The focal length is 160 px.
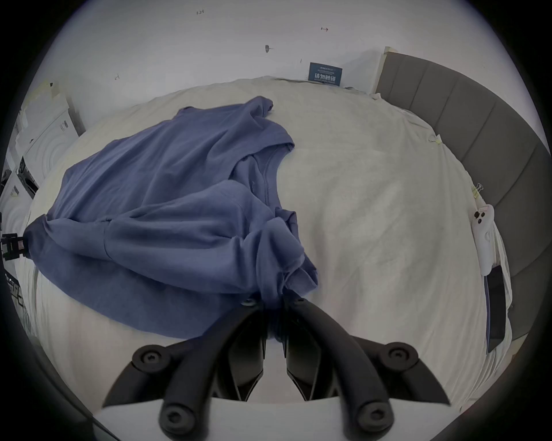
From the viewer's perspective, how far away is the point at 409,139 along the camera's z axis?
0.870 feet

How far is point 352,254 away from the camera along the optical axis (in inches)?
5.32

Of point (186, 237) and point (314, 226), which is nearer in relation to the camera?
point (186, 237)

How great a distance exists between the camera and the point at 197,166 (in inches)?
7.02

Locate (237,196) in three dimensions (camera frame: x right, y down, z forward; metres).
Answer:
(-0.034, -0.021, 0.138)

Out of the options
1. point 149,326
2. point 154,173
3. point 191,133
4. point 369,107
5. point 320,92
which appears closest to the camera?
point 149,326

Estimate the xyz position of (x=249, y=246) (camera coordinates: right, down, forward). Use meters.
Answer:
(-0.019, 0.018, 0.111)

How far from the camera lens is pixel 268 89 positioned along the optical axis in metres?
0.41

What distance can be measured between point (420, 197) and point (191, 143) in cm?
33.5

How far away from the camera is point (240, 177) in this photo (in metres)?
0.17

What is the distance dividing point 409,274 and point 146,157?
1.223 ft

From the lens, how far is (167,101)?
0.42 meters

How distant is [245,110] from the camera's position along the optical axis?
212 millimetres

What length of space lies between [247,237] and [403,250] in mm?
156

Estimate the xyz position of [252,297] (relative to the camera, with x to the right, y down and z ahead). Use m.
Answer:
(-0.015, 0.049, 0.097)

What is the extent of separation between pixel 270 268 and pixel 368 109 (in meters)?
0.50

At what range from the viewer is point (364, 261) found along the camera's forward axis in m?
0.13

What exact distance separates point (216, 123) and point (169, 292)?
0.24 m

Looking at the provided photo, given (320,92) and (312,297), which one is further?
(320,92)

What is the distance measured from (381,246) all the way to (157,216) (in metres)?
0.22

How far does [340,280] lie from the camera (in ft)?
0.41

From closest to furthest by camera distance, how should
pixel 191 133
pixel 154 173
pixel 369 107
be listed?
pixel 154 173 < pixel 191 133 < pixel 369 107

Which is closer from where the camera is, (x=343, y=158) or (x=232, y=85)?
(x=343, y=158)
